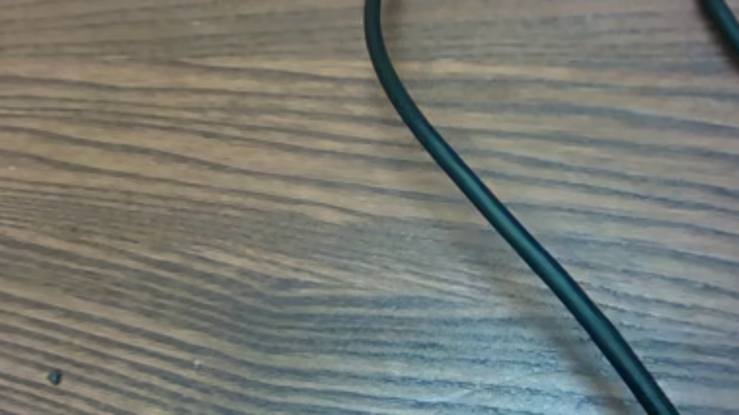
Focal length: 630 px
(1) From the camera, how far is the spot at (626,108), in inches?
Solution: 6.6 in
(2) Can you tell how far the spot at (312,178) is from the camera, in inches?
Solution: 6.9 in
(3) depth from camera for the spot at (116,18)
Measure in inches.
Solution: 8.9 in
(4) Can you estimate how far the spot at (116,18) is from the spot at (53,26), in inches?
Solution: 1.1 in
